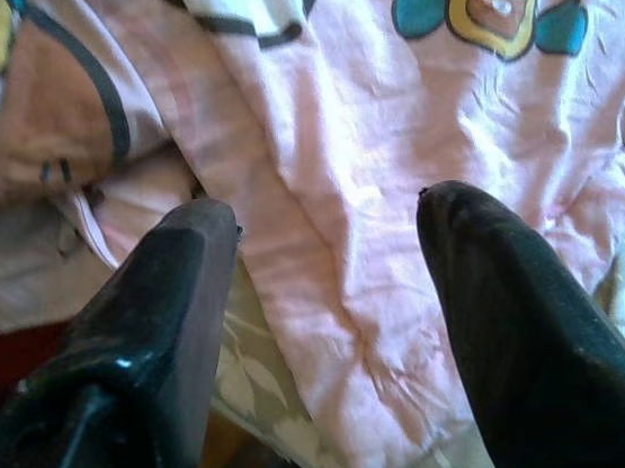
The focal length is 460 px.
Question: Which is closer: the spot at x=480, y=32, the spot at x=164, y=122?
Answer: spot at x=164, y=122

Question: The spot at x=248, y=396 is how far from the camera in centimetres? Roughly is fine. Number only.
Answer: 31

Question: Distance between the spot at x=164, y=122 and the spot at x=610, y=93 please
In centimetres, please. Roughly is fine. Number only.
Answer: 30

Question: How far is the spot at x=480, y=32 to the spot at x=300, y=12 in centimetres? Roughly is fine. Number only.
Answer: 12

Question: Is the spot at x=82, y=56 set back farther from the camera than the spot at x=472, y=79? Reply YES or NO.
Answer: NO

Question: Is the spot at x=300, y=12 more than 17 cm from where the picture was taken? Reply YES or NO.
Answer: YES

